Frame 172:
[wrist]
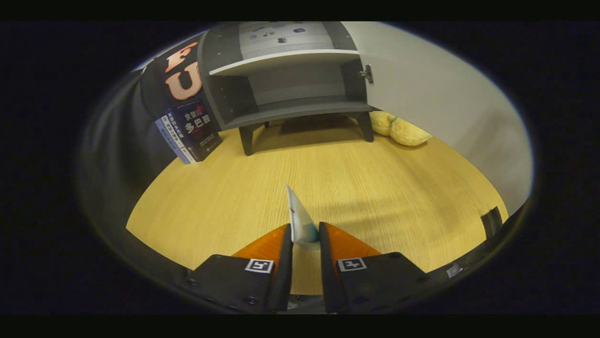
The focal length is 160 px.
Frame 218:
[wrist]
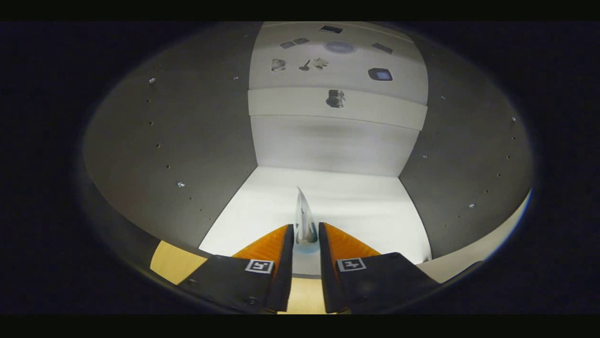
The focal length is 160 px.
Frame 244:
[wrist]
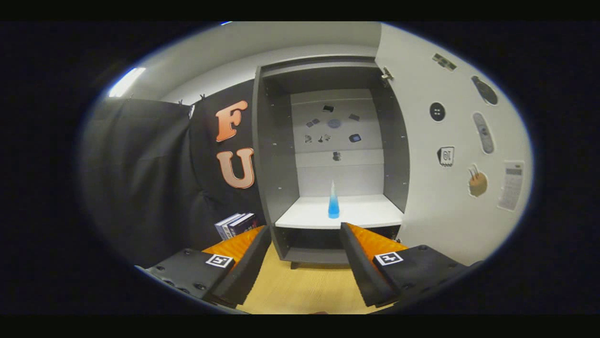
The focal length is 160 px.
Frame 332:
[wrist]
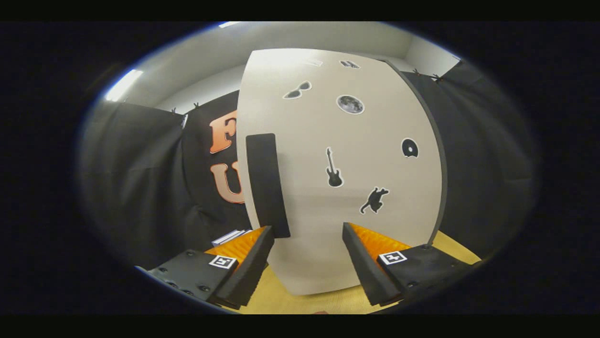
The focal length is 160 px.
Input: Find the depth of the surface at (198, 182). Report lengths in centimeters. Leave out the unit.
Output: 103.9
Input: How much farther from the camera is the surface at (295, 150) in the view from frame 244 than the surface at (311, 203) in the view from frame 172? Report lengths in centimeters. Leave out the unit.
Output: 48.5
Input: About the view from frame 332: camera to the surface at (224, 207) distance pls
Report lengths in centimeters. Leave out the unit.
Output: 98.3
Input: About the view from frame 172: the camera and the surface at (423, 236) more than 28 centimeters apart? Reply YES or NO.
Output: NO.
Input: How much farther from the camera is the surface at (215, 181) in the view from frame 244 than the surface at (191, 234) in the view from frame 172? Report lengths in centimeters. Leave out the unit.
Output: 87.5
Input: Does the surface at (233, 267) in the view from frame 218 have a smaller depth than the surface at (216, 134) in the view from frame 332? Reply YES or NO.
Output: YES.
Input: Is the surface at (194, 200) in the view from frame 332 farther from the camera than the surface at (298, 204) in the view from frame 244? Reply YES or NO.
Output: YES.
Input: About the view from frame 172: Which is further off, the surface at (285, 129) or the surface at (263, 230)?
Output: surface at (285, 129)
